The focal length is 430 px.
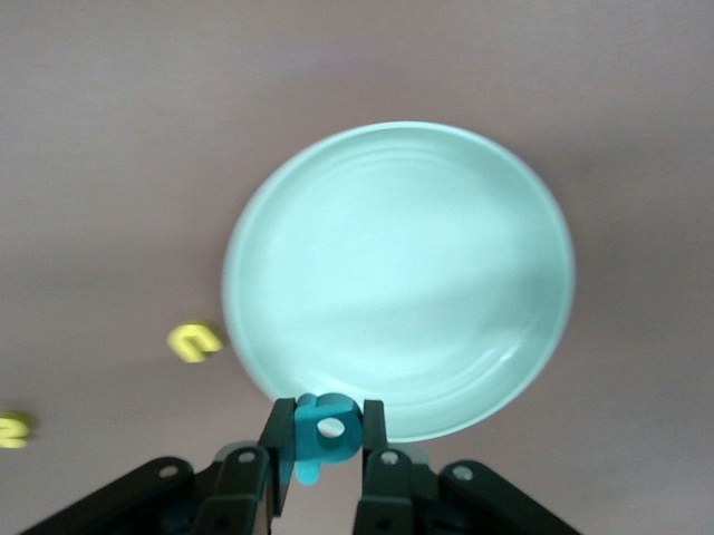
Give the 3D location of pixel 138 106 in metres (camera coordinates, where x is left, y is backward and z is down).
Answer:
(0.120, -0.234, -0.089)

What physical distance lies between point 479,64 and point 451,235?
9.6cm

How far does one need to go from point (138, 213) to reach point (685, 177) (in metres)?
0.326

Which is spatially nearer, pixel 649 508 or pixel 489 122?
pixel 489 122

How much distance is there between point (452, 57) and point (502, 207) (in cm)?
8.7

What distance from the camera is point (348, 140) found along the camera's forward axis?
22.7cm

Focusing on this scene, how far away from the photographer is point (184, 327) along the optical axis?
10.62 inches

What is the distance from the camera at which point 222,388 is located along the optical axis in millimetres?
292

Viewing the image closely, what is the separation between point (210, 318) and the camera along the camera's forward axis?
0.275m

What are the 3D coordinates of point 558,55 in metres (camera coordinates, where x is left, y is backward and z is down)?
(-0.108, -0.233, -0.117)

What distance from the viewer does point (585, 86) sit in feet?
0.782

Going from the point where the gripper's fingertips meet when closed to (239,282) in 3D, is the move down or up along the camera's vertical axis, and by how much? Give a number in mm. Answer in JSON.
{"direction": "up", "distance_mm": 52}

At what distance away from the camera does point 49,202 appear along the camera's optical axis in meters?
0.248

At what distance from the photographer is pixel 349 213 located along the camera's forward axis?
9.97 inches

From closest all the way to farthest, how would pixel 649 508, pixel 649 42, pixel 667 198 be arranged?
pixel 649 42
pixel 667 198
pixel 649 508

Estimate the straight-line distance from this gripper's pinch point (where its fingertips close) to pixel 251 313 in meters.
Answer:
0.112

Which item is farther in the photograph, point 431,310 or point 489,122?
point 431,310

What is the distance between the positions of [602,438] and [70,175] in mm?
396

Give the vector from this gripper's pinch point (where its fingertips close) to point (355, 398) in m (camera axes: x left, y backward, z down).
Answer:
(-0.008, -0.127, 0.027)

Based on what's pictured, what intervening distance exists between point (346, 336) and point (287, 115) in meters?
0.138

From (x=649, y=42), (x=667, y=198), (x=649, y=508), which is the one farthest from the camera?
(x=649, y=508)

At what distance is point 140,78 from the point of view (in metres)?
0.229

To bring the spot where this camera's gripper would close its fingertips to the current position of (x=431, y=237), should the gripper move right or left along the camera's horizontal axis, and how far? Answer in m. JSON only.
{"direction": "right", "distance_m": 0.054}

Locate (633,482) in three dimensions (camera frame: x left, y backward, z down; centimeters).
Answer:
(-21.2, -33.1, 16.5)

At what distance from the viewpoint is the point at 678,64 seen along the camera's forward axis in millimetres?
236

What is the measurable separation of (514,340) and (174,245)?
0.219 metres
